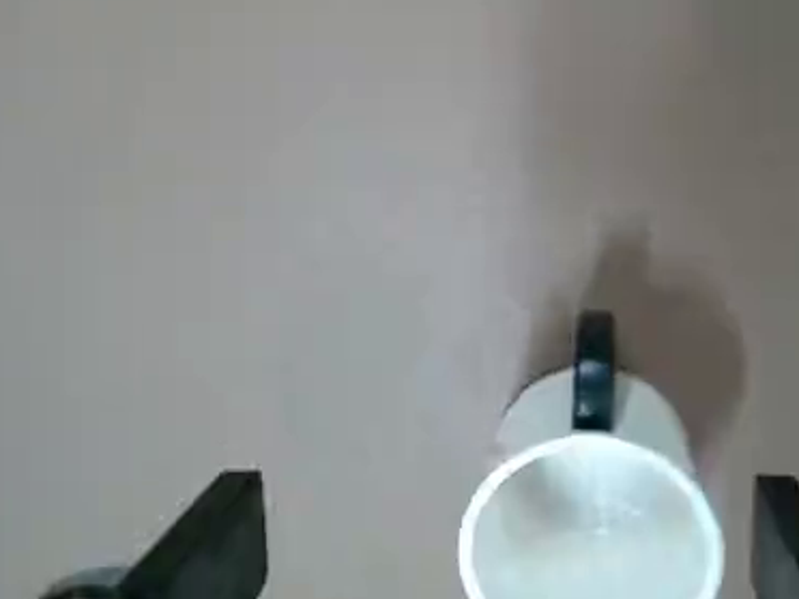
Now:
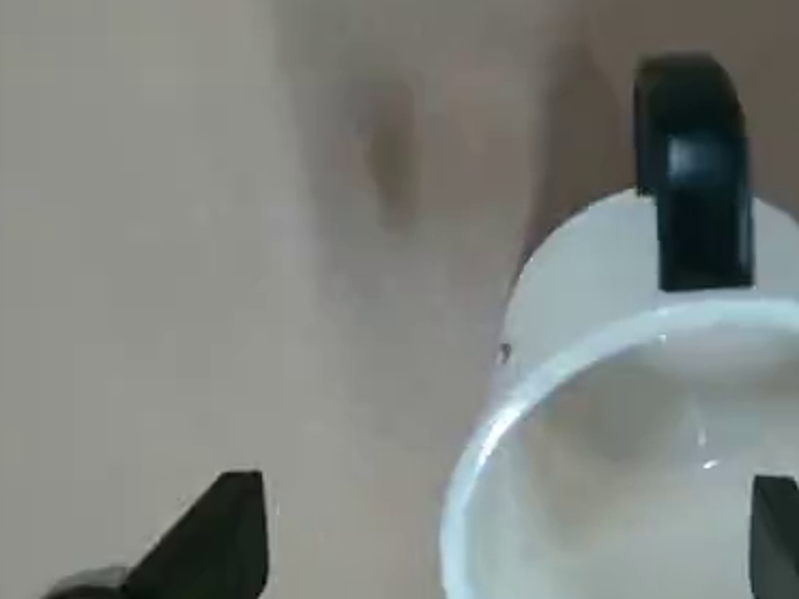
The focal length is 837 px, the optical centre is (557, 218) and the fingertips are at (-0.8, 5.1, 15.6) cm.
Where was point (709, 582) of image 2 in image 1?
[601, 580]
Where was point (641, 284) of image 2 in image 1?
[562, 423]
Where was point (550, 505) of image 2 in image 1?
[517, 531]
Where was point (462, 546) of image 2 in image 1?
[470, 548]
